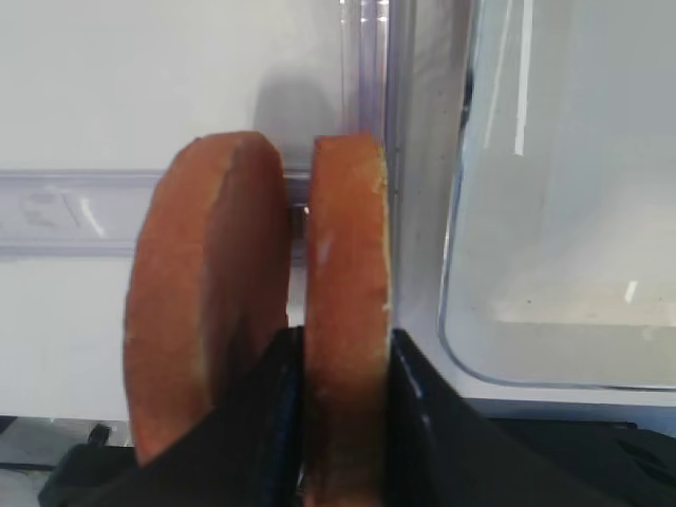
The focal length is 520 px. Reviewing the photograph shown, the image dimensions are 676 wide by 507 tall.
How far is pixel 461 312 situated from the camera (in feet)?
0.673

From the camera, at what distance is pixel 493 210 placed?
0.602 ft

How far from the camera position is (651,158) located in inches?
6.69

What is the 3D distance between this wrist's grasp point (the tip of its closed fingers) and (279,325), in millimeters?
44

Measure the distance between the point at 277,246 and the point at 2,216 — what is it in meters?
0.118

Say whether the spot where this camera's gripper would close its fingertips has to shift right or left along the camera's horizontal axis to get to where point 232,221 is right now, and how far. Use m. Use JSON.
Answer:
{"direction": "left", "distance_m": 0.024}

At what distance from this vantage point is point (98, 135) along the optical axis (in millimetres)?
180

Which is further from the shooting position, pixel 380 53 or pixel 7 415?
pixel 7 415

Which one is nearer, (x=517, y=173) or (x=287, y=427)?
(x=287, y=427)

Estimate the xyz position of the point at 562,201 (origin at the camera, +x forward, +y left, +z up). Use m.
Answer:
(0.180, -0.077, 0.010)

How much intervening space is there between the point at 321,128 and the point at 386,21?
0.039m

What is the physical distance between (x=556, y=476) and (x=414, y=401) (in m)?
0.025

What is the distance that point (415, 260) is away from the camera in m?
0.195

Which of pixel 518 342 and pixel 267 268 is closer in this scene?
pixel 267 268

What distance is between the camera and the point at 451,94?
0.536 feet

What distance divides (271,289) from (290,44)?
0.075 m

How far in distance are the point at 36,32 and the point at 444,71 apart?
129 millimetres

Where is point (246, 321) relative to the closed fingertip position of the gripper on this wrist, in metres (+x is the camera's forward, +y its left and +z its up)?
(0.001, 0.023, 0.006)

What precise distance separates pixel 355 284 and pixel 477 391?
0.163 meters

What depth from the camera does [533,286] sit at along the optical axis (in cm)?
19.9

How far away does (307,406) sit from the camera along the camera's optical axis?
91mm

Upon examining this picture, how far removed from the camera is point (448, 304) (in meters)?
0.204

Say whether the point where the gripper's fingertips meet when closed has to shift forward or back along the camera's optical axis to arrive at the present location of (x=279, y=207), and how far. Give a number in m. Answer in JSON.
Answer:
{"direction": "forward", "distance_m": 0.035}

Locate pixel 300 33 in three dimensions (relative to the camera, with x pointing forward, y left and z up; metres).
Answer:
(0.158, 0.012, 0.060)

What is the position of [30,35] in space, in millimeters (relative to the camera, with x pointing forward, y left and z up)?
(165, 98, 62)

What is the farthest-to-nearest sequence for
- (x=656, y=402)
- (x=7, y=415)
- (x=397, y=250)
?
1. (x=7, y=415)
2. (x=656, y=402)
3. (x=397, y=250)

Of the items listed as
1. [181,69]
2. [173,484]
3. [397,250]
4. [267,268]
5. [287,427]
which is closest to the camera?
[173,484]
